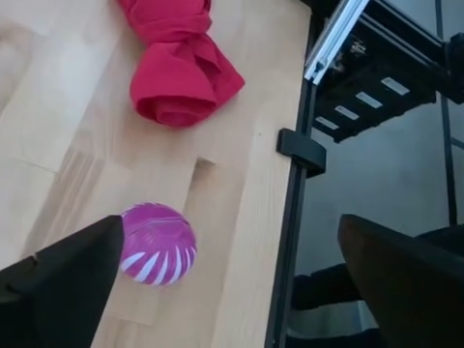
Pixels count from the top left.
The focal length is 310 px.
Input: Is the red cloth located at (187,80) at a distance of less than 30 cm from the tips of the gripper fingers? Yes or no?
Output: yes
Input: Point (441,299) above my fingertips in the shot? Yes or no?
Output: no
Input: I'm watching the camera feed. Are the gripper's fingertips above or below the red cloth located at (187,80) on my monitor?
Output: below
